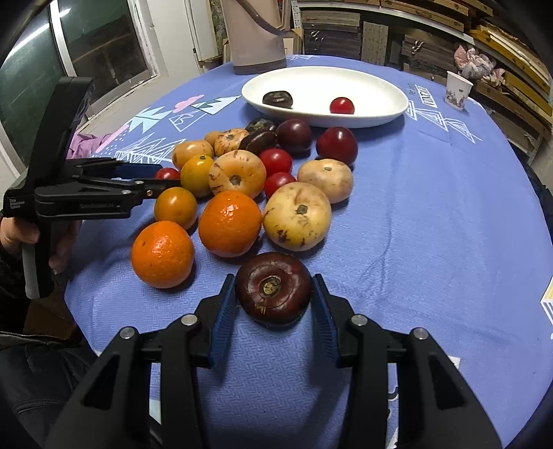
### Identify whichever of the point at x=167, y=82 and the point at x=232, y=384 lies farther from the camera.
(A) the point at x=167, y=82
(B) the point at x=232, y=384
(A)

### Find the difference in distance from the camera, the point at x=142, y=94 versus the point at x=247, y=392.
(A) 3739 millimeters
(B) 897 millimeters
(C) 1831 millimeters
(B)

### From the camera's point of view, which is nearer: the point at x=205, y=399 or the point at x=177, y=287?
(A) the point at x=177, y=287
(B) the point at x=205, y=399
(B)

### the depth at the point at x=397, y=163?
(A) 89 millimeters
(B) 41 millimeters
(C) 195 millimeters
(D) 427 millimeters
(C)

